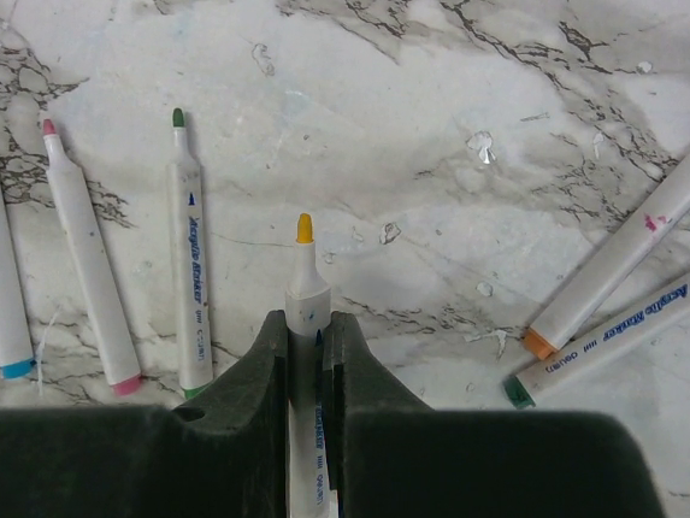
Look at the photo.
Q1. What is the distance between the camera and pixel (642, 370)? Don't use digits.
A1. one hundred eighty millimetres

Q2. At what distance from the camera does pixel (207, 382) appear? Don't use digits.
A2. one hundred eighty-eight millimetres

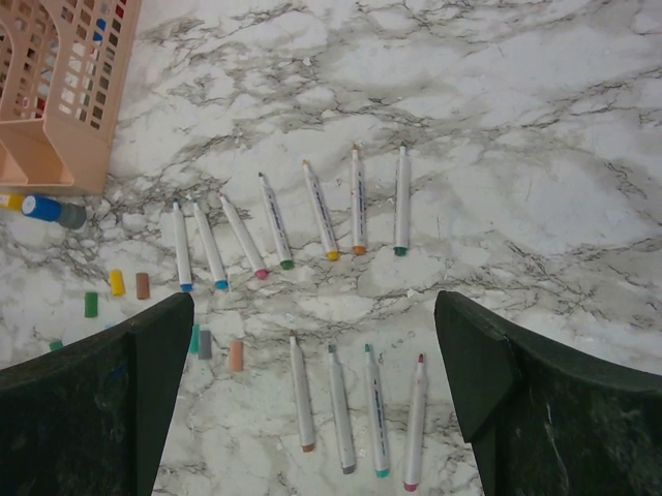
Q3. What is the distance between the camera and pixel (120, 142)? Don't use digits.
A3. five hundred twenty-nine millimetres

Q4. At what distance from the camera does pixel (522, 341) appear? Don't use digits.
A4. ninety-five millimetres

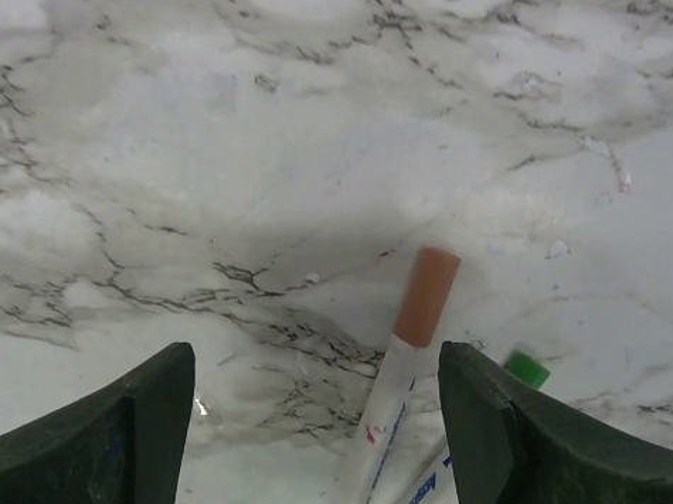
Q5. What is the distance between the camera and pixel (279, 57)? Don't use digits.
A5. one hundred seventy-five millimetres

Q6. At what distance from the camera does pixel (649, 24) appear? Don't use digits.
A6. one hundred seventy-one millimetres

